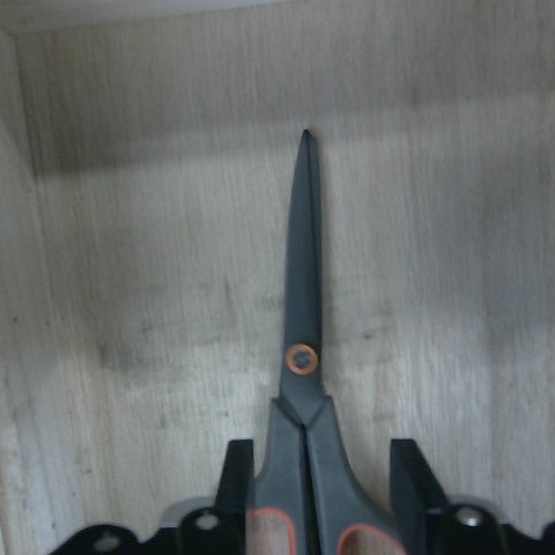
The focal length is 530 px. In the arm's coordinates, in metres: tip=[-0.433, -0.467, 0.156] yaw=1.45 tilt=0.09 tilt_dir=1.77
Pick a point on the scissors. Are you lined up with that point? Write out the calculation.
Scissors: at (308, 491)
Going straight down, the gripper lands at: (307, 437)
Offset right in the image ~ 0.000 m
Offset up in the image ~ -0.020 m
Image right, in the arm's axes = (cos(yaw), sin(yaw)) = (cos(1.45), sin(1.45)) = (0.121, 0.993)
Image up, in the arm's axes = (-sin(yaw), cos(yaw)) = (-0.993, 0.121)
Move = offset right * image right + offset up * image up = 0.000 * (0.121, 0.993) + (-0.020) * (-0.993, 0.121) = (0.020, -0.002) m
Target = tip + move = (-0.433, -0.467) + (0.020, -0.002) = (-0.413, -0.469) m
Distance to move = sqrt(0.020**2 + (-0.002)**2) = 0.02010 m
Lined up (within 0.02 m)? 0.02010 >= 0.02, so no
